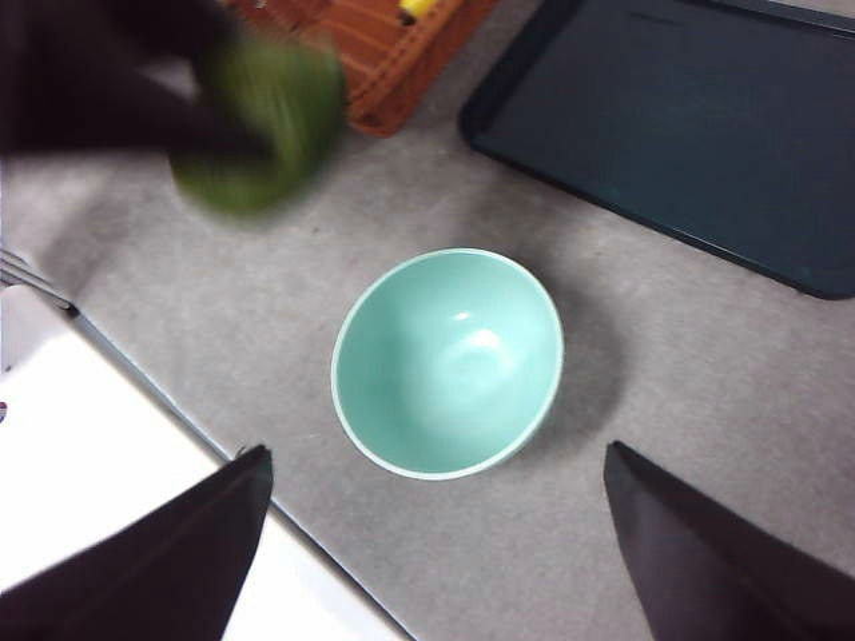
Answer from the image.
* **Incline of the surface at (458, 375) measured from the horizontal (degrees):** 3
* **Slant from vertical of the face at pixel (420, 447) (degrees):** 29
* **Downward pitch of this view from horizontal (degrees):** 60
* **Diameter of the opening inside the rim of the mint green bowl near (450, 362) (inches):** 4
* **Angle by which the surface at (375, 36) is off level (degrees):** 3
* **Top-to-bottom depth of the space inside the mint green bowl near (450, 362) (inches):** 2
